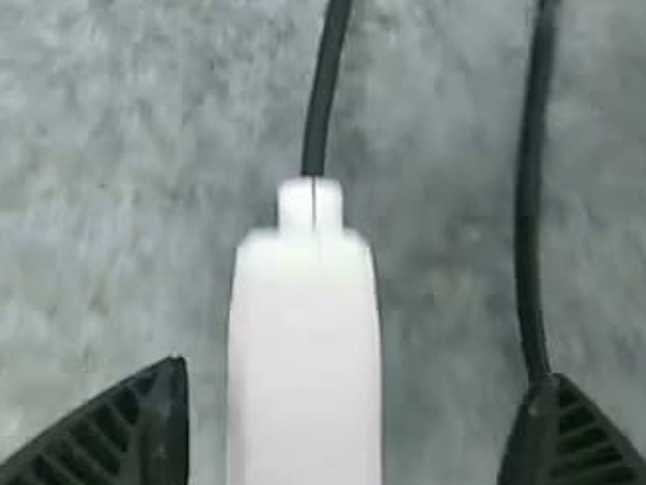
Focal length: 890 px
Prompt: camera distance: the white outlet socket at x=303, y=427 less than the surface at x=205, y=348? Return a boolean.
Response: True

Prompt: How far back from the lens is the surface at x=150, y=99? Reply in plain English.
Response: Close to 5.9 in.

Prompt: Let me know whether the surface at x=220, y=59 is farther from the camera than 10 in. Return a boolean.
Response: False

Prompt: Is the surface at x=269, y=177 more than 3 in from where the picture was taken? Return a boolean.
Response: True

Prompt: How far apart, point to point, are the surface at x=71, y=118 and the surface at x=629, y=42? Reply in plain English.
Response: I get 3.8 in.

